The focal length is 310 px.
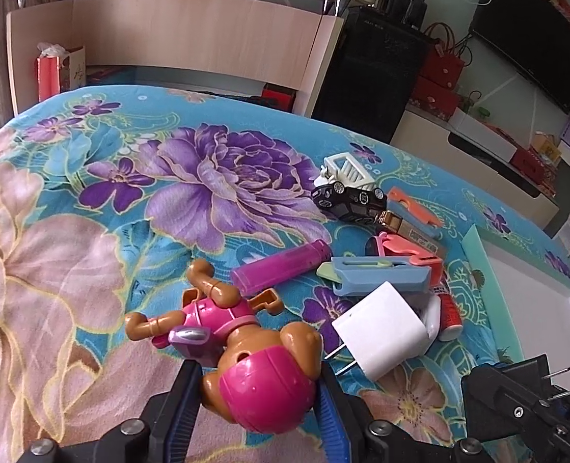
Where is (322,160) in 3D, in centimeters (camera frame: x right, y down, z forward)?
(4.6, -8.6, 36.7)

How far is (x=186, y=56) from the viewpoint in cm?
128.5

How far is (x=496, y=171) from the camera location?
4.606 ft

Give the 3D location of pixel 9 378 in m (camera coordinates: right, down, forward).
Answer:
(-0.147, 0.071, 0.104)

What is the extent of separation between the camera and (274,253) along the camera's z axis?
0.755 ft

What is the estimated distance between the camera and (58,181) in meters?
0.216

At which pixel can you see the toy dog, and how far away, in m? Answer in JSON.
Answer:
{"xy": [247, 360], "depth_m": 0.096}

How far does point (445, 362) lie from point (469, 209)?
30.0 centimetres

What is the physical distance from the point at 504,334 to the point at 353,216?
0.179 meters

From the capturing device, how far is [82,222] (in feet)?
0.645

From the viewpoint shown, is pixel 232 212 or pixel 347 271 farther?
pixel 232 212

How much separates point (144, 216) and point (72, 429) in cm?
15.8

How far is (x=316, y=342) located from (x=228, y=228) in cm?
14.7

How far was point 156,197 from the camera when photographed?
23.8 cm

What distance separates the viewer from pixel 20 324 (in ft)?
0.415

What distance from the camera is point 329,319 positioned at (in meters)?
0.199

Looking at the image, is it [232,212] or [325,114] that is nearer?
[232,212]

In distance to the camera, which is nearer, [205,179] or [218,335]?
[218,335]
